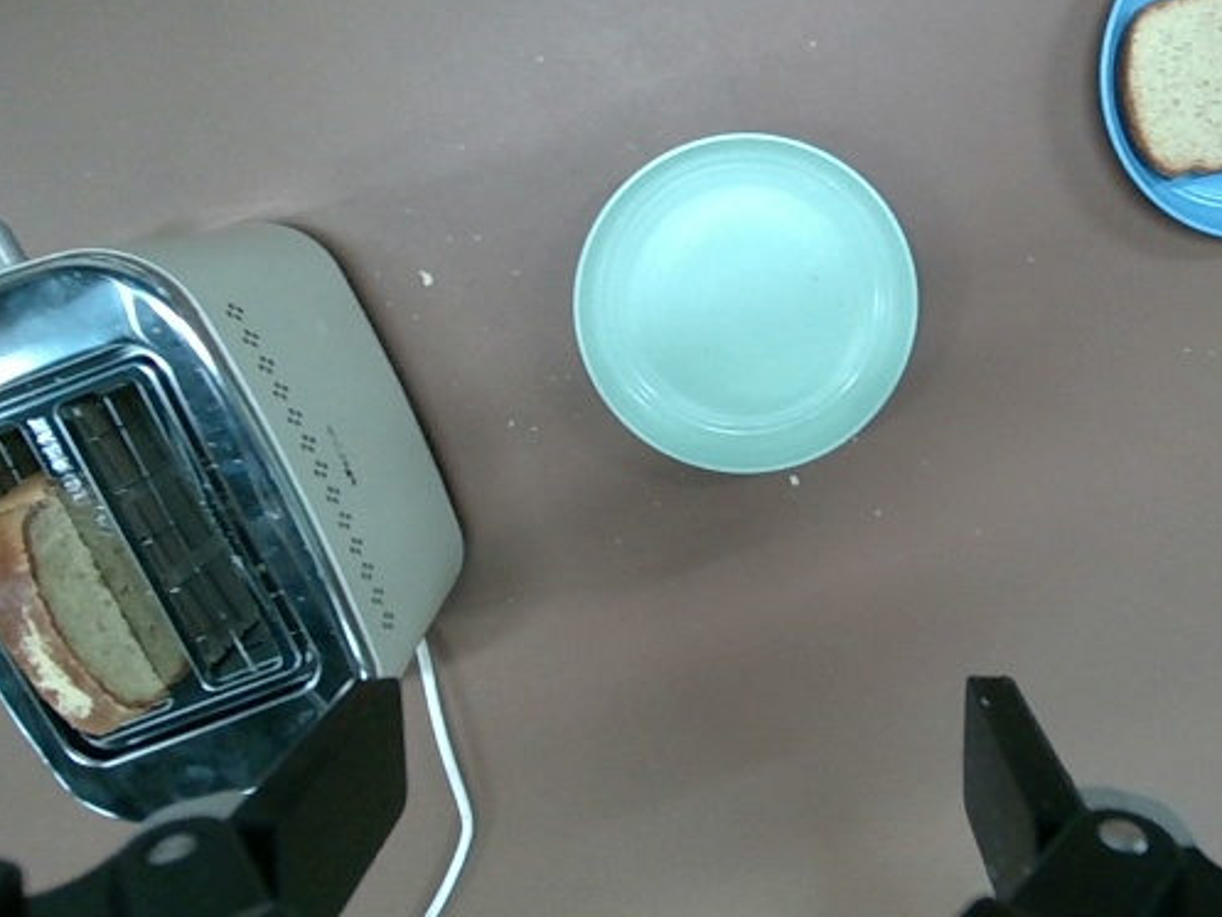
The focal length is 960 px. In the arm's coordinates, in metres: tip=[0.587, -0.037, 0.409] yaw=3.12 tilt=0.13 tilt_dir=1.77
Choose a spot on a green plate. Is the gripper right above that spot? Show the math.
Green plate: at (746, 306)
Spot straight below the gripper: (711, 294)
Offset right in the picture ~ 0.021 m
Offset up in the picture ~ -0.008 m
Picture right, in the arm's axes = (cos(yaw), sin(yaw)) = (cos(3.12), sin(3.12)) = (-1.000, 0.022)
Picture up, in the arm's axes = (-sin(yaw), cos(yaw)) = (-0.022, -1.000)
Move = offset right * picture right + offset up * picture up = 0.021 * (-1.000, 0.022) + (-0.008) * (-0.022, -1.000) = (-0.021, 0.008) m
Target = tip + move = (0.587, -0.037) + (-0.021, 0.008) = (0.566, -0.029) m
Distance to move = sqrt((-0.021)**2 + 0.008**2) = 0.022 m
Lined up (within 0.02 m)? 0.022 >= 0.02, so no
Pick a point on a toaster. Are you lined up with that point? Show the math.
Toaster: at (190, 502)
Spot straight below the gripper: (711, 294)
Offset right in the picture ~ -0.238 m
Offset up in the picture ~ -0.065 m
Picture right, in the arm's axes = (cos(yaw), sin(yaw)) = (cos(3.12), sin(3.12)) = (-1.000, 0.022)
Picture up, in the arm's axes = (-sin(yaw), cos(yaw)) = (-0.022, -1.000)
Move = offset right * picture right + offset up * picture up = -0.238 * (-1.000, 0.022) + (-0.065) * (-0.022, -1.000) = (0.239, 0.060) m
Target = tip + move = (0.587, -0.037) + (0.239, 0.060) = (0.826, 0.023) m
Distance to move = sqrt(0.239**2 + 0.060**2) = 0.246 m
Lined up (within 0.02 m)? 0.246 >= 0.02, so no
